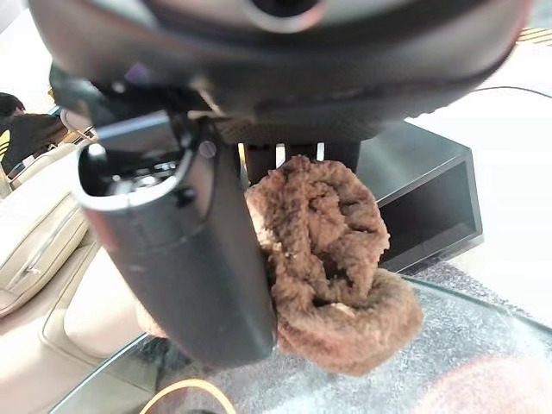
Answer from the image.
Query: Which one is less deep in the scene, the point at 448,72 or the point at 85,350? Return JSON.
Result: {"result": "point at 448,72"}
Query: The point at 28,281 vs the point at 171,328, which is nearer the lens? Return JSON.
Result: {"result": "point at 171,328"}
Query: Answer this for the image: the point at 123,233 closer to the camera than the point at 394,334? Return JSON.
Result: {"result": true}
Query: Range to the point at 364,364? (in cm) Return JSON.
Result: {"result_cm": 7.3}
